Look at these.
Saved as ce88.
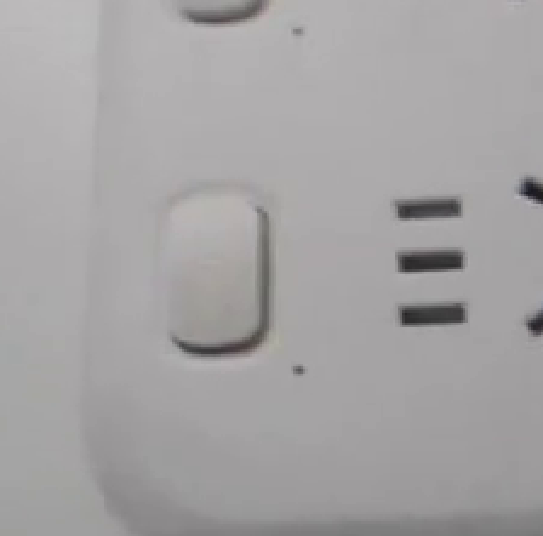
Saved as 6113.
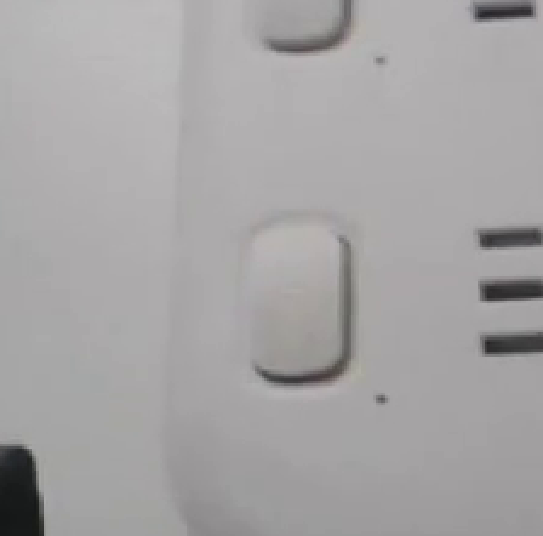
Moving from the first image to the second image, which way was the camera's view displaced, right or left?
left
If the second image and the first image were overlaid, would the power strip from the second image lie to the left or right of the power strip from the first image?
right
